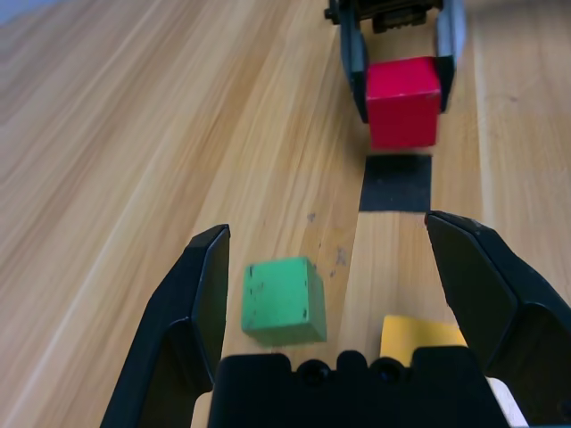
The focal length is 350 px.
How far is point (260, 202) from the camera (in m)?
0.28
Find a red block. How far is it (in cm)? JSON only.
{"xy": [403, 88], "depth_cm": 20.2}
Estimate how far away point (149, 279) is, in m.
0.27
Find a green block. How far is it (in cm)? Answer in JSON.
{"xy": [284, 298], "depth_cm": 19.2}
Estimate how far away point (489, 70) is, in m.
0.29
